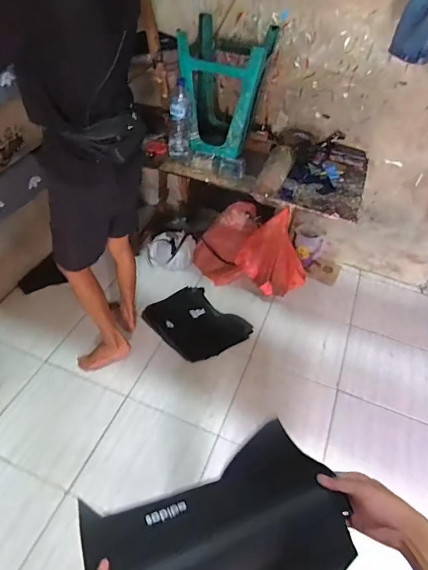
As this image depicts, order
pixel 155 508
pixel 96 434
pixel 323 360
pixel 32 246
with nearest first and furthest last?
pixel 155 508
pixel 96 434
pixel 323 360
pixel 32 246

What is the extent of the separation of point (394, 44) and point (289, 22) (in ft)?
1.62

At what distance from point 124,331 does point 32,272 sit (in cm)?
61.4

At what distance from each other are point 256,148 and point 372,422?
4.285 feet

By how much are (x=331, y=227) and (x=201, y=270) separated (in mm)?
747

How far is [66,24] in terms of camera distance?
36.19 inches

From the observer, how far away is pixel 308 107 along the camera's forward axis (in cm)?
192.6

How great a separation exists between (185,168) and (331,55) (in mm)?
802

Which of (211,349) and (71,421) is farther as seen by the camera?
(211,349)

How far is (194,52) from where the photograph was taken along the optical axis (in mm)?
1842

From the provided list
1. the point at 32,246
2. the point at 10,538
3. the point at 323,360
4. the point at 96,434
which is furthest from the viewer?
the point at 32,246

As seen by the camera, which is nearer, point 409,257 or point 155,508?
point 155,508

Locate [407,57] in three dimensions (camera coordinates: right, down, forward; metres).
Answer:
(0.688, -0.812, 1.450)

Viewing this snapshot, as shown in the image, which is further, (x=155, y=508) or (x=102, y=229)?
(x=102, y=229)

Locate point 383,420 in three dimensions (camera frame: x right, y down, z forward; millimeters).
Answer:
(693, 555, 1703)

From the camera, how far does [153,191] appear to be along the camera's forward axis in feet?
8.06

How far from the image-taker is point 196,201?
2399 mm

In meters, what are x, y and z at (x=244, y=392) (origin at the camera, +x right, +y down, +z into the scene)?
(0.123, 0.440, 1.689)

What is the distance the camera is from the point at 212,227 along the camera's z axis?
2.27m

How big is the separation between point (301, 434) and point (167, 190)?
1566 millimetres

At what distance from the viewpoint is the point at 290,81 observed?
1.89 metres

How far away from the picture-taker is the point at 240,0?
1.80 m

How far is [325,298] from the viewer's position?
2034 millimetres
